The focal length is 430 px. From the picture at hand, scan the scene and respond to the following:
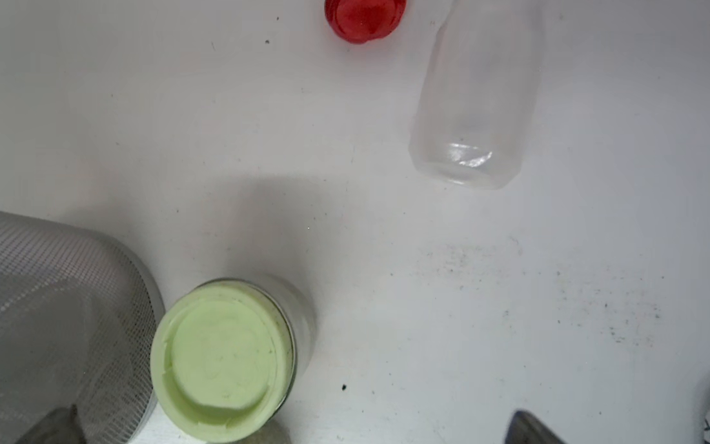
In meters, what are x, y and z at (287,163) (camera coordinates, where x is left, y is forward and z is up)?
(0.058, 0.356, 0.046)

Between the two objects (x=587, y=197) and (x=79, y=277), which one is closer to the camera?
(x=79, y=277)

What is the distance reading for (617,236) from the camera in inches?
13.59

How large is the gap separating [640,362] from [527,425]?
29.4 centimetres

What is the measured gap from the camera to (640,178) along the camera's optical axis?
1.141ft

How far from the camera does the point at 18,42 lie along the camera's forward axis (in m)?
0.373

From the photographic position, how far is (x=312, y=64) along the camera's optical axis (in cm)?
36.2

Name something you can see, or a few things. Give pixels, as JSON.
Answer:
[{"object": "empty jar", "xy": [476, 85]}]

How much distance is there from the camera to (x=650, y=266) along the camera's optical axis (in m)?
0.343

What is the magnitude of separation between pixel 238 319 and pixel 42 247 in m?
0.133

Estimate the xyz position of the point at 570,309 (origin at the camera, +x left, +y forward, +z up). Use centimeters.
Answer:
(-14.9, 34.3, -5.6)

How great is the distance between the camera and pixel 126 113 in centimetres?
36.4

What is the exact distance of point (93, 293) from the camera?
10.67 inches

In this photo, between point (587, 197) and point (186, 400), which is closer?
point (186, 400)

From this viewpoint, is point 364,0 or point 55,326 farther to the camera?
point 364,0

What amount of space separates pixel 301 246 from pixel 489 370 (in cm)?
16.0

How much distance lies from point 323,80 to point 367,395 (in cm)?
23.7

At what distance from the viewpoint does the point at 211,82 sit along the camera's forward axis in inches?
14.31
